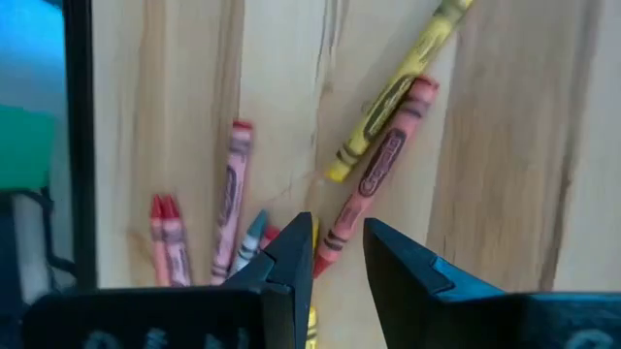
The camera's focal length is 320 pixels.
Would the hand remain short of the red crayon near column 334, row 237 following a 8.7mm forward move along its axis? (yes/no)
Yes.
